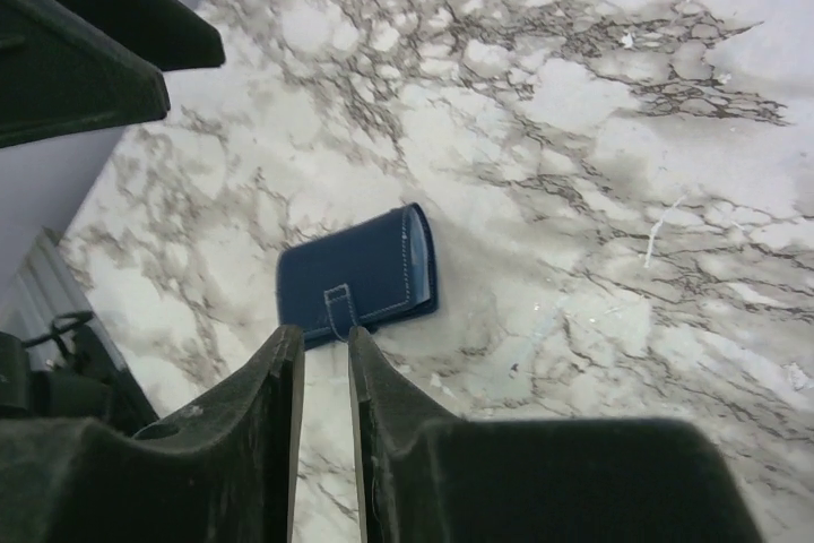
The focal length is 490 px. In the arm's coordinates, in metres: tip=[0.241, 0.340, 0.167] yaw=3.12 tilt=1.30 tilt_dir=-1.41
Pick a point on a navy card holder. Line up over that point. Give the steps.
Navy card holder: at (357, 276)
Spot straight below the gripper: (485, 392)
Error right in the image ≈ -0.059 m
Error up in the image ≈ 0.070 m
Image right, in the arm's axes = (cos(yaw), sin(yaw)) = (cos(3.12), sin(3.12)) = (-1.000, 0.022)
Image up, in the arm's axes = (-sin(yaw), cos(yaw)) = (-0.022, -1.000)
Move = error right × image right + error up × image up = -0.059 × (-1.000, 0.022) + 0.070 × (-0.022, -1.000) = (0.057, -0.071) m
Target = tip + move = (0.241, 0.340) + (0.057, -0.071) = (0.298, 0.269) m
Distance to move = √(0.057² + (-0.071)²) = 0.091 m
Lined up before moving (within 0.02 m)? 0.091 ≥ 0.02, so no
